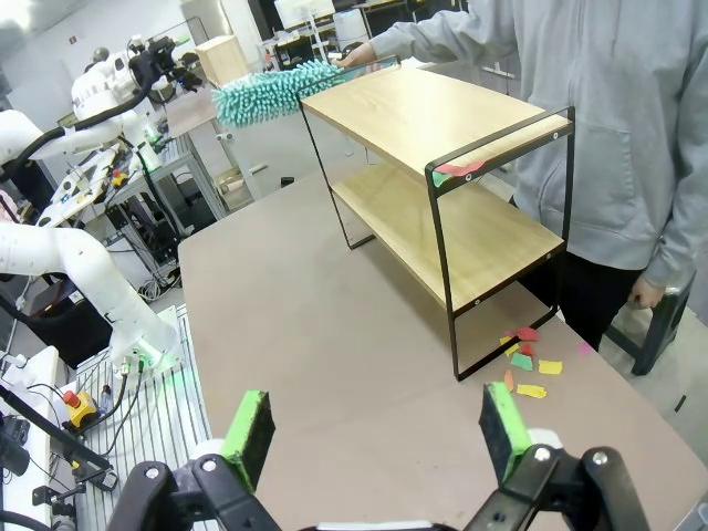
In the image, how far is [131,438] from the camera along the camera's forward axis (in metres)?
0.808

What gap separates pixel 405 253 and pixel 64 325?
7.232 feet

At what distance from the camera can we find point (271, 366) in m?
0.693

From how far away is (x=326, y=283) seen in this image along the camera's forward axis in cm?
80.6

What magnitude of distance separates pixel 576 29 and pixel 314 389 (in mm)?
700

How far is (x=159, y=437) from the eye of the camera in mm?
796

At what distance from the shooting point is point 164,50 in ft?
2.613

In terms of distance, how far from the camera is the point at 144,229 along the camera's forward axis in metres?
2.467

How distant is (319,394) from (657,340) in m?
1.206

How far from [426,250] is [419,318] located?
0.165 metres

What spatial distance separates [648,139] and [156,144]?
2741 mm

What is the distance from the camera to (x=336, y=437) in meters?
0.565

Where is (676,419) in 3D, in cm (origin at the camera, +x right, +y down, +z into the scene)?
(118.8, 52.9, 104.0)

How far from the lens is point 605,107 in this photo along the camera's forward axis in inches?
17.79

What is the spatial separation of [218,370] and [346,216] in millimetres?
467

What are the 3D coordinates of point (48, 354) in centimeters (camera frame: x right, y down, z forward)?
(-93.0, 24.3, 95.6)

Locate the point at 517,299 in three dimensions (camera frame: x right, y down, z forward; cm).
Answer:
(28.7, 4.2, 65.3)

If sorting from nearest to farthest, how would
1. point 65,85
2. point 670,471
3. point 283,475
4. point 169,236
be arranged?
point 670,471
point 283,475
point 169,236
point 65,85

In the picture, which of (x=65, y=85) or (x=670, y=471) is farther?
(x=65, y=85)

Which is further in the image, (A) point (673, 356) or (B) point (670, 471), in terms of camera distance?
(A) point (673, 356)

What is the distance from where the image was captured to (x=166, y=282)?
246.4 cm

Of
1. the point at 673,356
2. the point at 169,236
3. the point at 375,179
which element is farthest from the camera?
the point at 169,236
